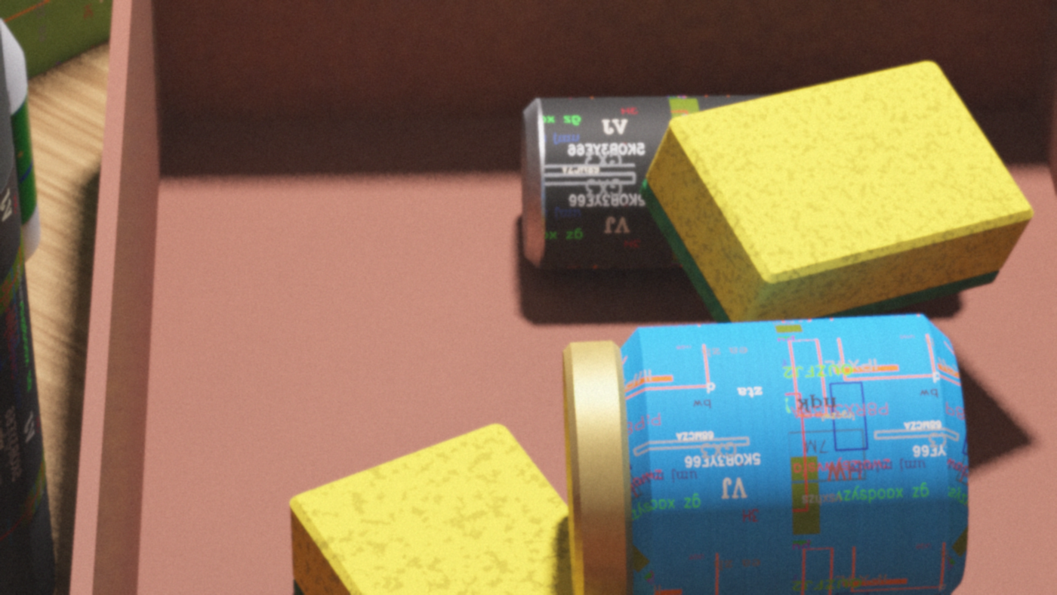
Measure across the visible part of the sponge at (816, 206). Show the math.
Actual size: about 10.2 cm
Endpoints: (667, 240), (1003, 165)
Size in the image = sqrt((1003 - 667)^2 + (240 - 165)^2) = 344 px
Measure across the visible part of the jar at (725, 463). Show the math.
Actual size: about 10.2 cm
Endpoints: (566, 470), (966, 453)
Size in the image = sqrt((966 - 566)^2 + (470 - 453)^2) = 400 px
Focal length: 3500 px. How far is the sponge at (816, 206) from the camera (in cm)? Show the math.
Depth = focal length * actual size / size in the image = 3500 * 10.2 / 344 = 103.8 cm
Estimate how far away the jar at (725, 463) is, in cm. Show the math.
Depth = focal length * actual size / size in the image = 3500 * 10.2 / 400 = 89.2 cm
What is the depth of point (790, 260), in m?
0.984
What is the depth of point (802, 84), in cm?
115.6
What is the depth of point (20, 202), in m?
1.090
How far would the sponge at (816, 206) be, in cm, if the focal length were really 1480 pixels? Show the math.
Depth = focal length * actual size / size in the image = 1480 * 10.2 / 344 = 43.9 cm
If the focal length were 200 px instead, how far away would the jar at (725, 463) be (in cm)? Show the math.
Depth = focal length * actual size / size in the image = 200 * 10.2 / 400 = 5.1 cm
